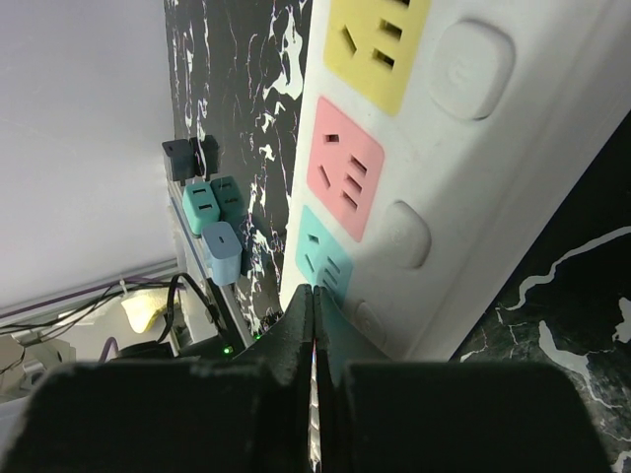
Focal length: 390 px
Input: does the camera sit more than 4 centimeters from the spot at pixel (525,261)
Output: yes
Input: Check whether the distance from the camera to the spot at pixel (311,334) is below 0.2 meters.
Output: yes
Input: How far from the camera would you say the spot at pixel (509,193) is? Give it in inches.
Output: About 2.8 inches.
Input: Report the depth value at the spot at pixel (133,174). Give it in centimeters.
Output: 57.9 centimeters from the camera.
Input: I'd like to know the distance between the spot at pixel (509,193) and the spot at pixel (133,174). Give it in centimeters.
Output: About 60.4 centimeters.
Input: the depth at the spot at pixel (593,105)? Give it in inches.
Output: The camera is 2.4 inches from the spot at pixel (593,105).
